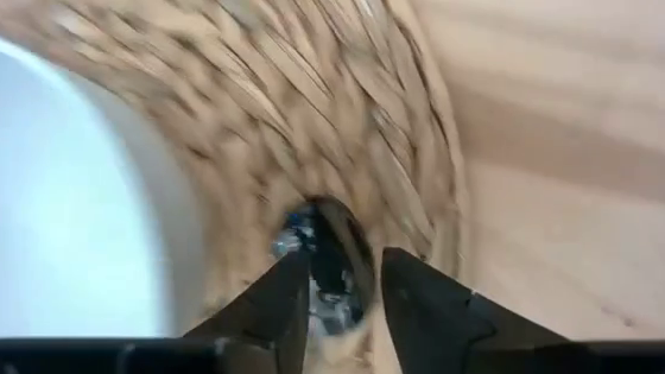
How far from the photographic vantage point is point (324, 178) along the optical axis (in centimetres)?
15.7

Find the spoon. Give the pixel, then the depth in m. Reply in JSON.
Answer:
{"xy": [325, 272], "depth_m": 0.154}

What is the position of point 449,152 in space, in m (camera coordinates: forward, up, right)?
(0.146, 0.013, 0.043)

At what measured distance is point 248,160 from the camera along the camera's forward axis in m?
0.166

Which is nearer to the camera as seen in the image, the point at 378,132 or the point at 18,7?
the point at 378,132

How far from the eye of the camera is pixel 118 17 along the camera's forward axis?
0.173m

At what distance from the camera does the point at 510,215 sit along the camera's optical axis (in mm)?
148

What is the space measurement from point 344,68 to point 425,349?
105 mm

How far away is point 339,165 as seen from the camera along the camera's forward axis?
0.154 meters

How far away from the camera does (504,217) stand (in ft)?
0.487

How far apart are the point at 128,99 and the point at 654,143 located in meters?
0.211

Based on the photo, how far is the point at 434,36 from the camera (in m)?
0.145

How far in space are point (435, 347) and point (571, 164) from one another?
99mm

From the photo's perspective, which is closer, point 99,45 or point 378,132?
point 378,132

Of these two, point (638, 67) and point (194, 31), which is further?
point (194, 31)

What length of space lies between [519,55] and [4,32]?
0.809 feet

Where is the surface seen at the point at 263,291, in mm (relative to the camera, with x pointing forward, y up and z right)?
(74, -20, -14)

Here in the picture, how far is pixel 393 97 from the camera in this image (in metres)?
0.145
